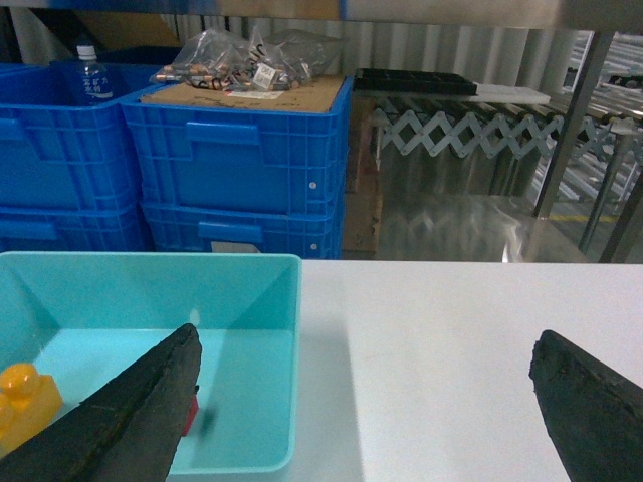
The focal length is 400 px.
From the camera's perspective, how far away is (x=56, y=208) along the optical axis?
24.48 inches

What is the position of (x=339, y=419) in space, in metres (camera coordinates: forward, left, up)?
(0.377, -0.012, -0.157)

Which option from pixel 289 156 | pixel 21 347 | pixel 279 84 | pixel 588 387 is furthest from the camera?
pixel 279 84

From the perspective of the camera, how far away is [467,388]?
417 millimetres

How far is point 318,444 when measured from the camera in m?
0.354

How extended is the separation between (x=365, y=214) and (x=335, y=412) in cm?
75.6

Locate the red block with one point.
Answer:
(191,415)

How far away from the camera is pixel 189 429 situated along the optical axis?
0.354 metres

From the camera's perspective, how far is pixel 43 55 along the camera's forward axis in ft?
4.381

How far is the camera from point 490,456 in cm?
35.4

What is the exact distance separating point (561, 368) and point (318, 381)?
0.347 meters

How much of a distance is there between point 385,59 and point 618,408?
7.001ft

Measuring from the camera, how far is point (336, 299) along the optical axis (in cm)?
53.3

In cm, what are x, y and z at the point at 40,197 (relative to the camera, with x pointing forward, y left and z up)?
(61.4, 43.4, 8.4)

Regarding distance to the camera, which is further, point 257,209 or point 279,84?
point 279,84

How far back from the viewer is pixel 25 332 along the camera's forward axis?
17.28 inches

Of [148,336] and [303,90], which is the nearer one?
[148,336]

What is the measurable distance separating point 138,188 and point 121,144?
0.256 ft
